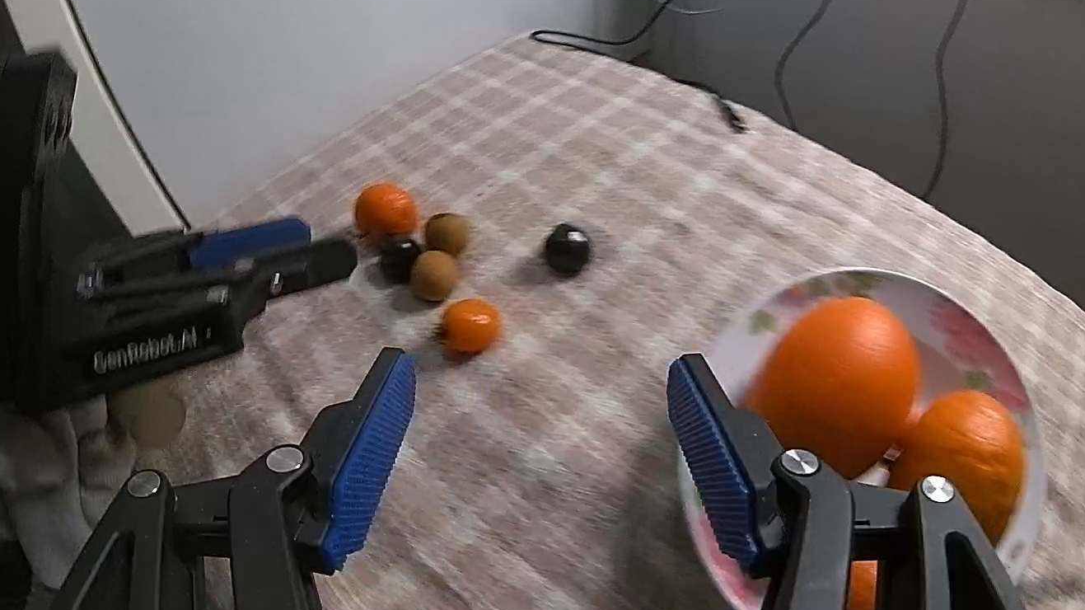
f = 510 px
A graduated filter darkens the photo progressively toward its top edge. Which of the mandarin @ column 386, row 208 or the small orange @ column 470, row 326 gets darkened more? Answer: The mandarin
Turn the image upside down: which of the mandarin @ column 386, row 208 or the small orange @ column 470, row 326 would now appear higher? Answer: The small orange
